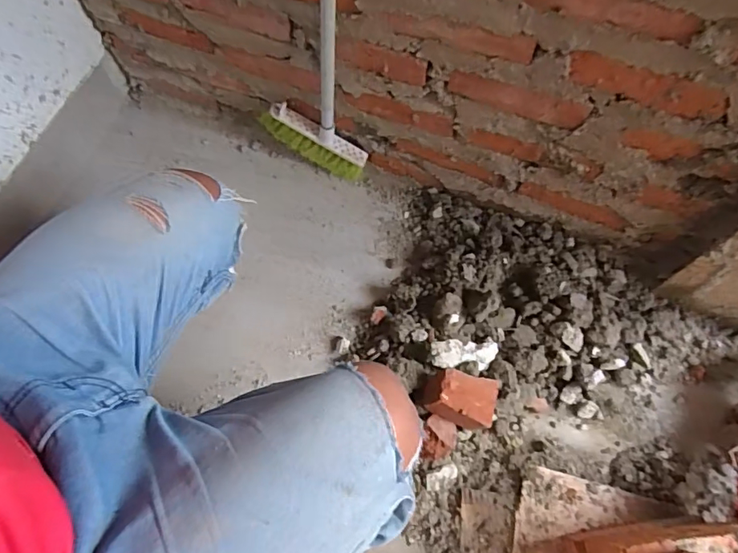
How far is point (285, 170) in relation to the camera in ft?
2.76

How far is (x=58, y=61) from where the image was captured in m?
0.74

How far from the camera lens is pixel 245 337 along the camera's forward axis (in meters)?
0.73

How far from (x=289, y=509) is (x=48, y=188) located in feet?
2.22

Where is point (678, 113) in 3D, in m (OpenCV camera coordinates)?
(0.307, -0.163, 0.513)

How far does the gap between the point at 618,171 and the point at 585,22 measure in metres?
0.20

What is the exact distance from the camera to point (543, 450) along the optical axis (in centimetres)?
67.7

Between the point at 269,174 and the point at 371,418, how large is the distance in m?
0.54

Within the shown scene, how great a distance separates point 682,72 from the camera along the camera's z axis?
0.48 meters

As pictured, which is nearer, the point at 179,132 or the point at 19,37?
the point at 19,37

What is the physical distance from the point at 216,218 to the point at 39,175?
435 mm

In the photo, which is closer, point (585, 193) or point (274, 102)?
point (585, 193)

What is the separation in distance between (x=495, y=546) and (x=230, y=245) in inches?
18.99

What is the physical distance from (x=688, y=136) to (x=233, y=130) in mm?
663

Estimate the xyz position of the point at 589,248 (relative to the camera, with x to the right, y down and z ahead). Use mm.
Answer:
(320, -40, 746)

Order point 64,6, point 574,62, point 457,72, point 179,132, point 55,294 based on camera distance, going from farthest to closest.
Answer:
point 179,132
point 64,6
point 457,72
point 574,62
point 55,294

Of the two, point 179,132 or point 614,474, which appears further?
point 179,132

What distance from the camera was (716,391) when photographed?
28.07 inches

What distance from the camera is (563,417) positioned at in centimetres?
69.4

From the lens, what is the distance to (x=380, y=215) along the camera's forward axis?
2.651ft

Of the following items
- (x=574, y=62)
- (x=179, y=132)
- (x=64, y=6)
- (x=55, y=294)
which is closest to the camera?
(x=55, y=294)

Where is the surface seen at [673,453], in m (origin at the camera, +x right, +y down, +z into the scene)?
(0.400, 0.233, 0.678)

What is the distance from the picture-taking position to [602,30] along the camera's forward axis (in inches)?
18.59
